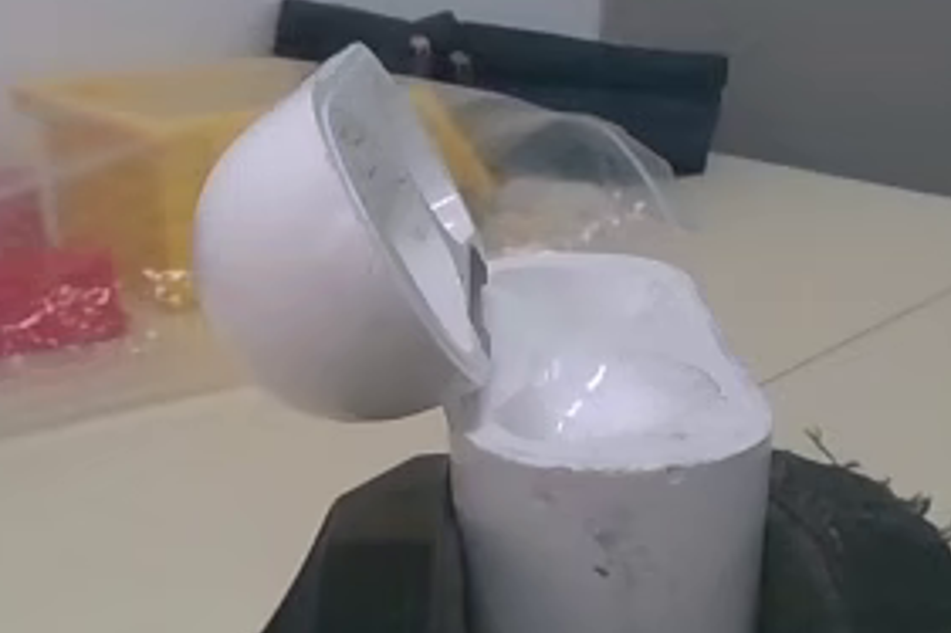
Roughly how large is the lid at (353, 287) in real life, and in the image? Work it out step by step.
Real size ≈ 2.0 cm
Edges: (259, 119), (421, 408)
Size in pixels = √((421 - 259)² + (408 - 119)²) = 331 px
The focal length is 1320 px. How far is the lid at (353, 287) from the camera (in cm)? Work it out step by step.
Depth = focal length × real size / size in pixels = 1320 × 2.0 / 331 = 8.0 cm
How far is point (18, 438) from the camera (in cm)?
37.6
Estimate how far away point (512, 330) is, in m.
0.084
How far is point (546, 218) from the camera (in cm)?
58.2
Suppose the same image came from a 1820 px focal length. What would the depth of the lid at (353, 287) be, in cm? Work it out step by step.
Depth = focal length × real size / size in pixels = 1820 × 2.0 / 331 = 11.0 cm
